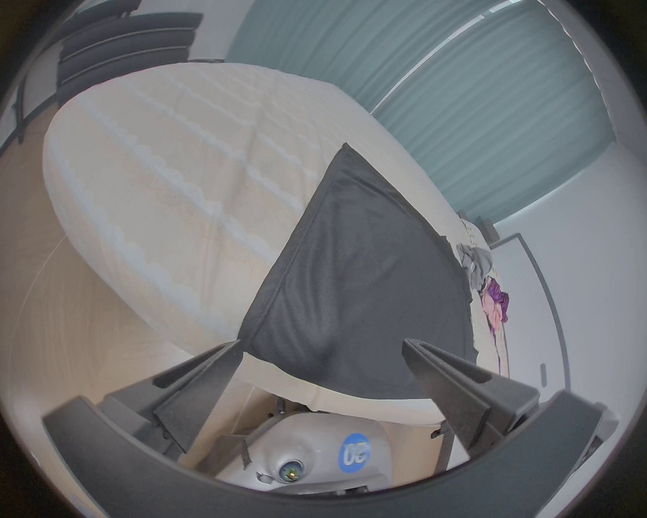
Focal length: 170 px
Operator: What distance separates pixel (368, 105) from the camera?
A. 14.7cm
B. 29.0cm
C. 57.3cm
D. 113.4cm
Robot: D
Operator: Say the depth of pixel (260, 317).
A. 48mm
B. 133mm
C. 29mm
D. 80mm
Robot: B
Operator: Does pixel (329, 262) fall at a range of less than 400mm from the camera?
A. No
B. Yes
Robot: B
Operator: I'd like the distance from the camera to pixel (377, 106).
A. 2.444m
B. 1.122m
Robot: B
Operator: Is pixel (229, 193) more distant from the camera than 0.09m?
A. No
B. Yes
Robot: B
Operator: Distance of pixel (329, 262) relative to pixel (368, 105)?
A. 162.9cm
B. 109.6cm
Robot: A
